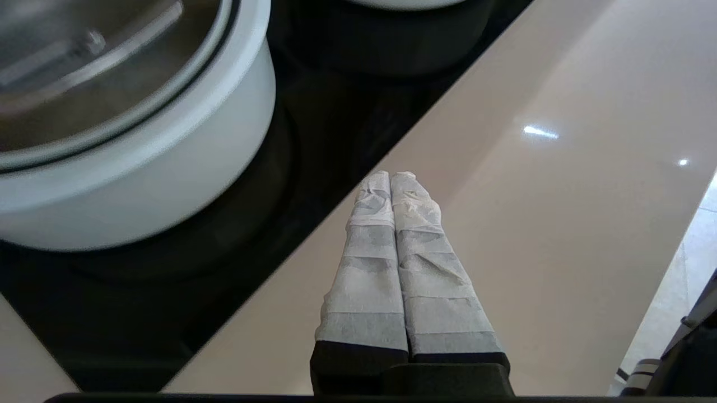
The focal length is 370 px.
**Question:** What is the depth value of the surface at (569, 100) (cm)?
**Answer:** 40.8 cm

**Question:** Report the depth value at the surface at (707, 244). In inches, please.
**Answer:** 13.4 in

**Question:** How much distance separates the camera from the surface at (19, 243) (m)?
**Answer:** 0.293 m

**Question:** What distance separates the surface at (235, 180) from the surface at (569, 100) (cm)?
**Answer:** 37.6 cm

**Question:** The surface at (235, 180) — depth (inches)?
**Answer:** 14.2 in

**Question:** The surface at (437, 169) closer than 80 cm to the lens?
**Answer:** yep

